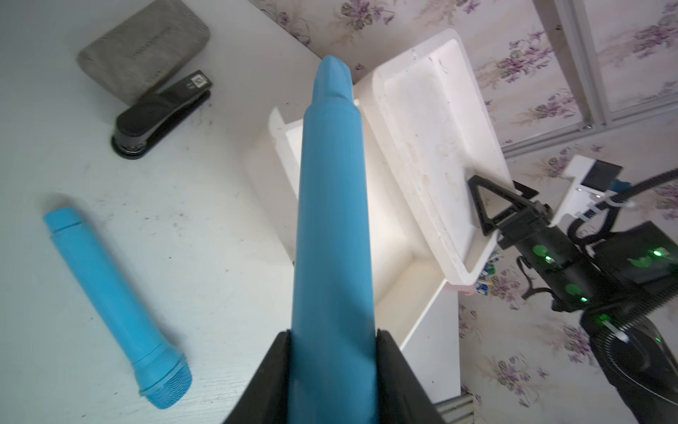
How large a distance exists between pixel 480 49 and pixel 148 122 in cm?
62.7

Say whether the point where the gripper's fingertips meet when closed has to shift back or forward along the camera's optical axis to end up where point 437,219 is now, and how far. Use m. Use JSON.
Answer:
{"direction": "forward", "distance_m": 0.177}

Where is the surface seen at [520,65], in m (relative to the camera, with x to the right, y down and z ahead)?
(0.427, -0.309, 0.547)

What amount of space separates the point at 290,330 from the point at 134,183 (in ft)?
1.080

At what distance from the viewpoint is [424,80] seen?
31.9 centimetres

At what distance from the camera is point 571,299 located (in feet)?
1.010

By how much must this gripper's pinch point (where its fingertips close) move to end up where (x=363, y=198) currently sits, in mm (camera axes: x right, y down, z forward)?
(11, -54, 1)

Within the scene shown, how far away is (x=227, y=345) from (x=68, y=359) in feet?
0.526

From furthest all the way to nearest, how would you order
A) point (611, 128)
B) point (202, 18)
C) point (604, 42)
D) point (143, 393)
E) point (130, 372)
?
point (611, 128) → point (604, 42) → point (202, 18) → point (130, 372) → point (143, 393)

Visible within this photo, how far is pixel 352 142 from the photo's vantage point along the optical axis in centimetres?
10.3

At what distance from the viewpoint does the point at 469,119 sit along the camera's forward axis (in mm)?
351

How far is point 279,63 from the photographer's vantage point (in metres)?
0.466

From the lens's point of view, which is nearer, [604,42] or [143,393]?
[143,393]

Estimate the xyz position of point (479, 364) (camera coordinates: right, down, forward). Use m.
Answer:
(0.459, 0.463, 0.753)

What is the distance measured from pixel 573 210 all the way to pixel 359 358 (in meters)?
0.366

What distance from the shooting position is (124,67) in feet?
0.944

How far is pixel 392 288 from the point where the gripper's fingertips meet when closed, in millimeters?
271

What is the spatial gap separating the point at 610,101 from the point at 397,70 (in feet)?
2.316

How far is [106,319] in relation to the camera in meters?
0.252

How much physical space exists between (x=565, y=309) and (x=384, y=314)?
24.6 centimetres

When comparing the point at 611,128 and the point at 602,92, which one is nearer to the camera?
the point at 602,92

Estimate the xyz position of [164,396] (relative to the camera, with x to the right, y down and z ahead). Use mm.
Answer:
(-187, 192, 259)

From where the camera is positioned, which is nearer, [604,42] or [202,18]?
[202,18]

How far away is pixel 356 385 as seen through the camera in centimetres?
7.1

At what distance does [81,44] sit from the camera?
0.291 m

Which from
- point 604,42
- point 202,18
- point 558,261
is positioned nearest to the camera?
point 558,261

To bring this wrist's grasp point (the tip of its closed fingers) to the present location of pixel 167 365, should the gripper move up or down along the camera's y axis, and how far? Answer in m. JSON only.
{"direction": "down", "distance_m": 0.116}
